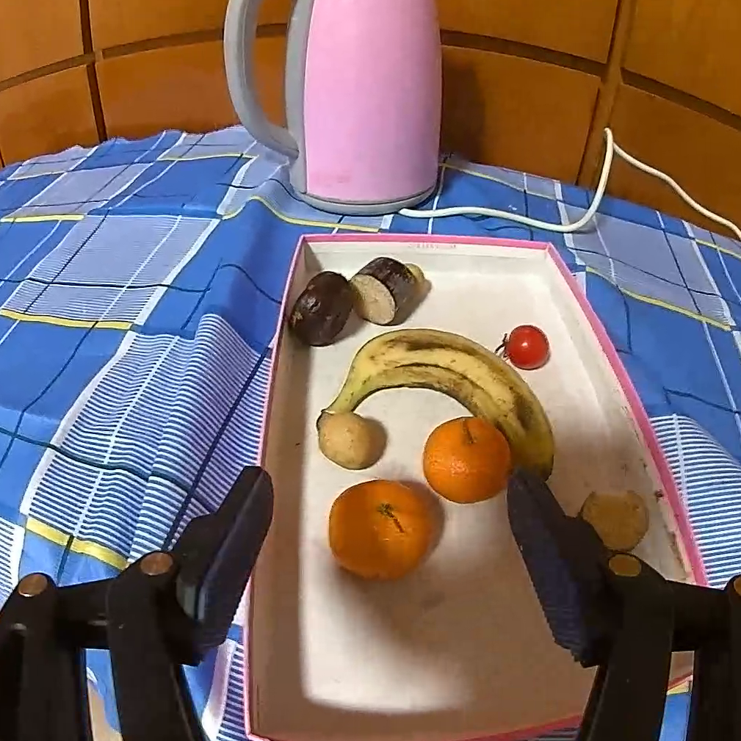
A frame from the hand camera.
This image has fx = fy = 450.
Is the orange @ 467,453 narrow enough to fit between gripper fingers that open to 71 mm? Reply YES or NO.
YES
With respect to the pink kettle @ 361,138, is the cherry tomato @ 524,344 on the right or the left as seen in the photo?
Right
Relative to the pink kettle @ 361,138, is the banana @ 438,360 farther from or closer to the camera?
Closer
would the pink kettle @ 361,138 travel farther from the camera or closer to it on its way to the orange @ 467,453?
Closer
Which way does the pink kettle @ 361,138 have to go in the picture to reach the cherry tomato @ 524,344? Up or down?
Down
